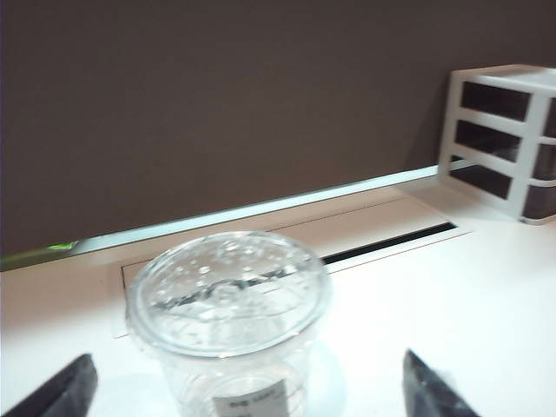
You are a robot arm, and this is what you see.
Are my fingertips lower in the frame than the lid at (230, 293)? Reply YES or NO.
YES
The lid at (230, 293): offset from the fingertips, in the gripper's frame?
left by 1.6 cm; down by 4.1 cm; forward by 7.4 cm
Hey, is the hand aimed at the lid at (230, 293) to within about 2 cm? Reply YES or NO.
NO
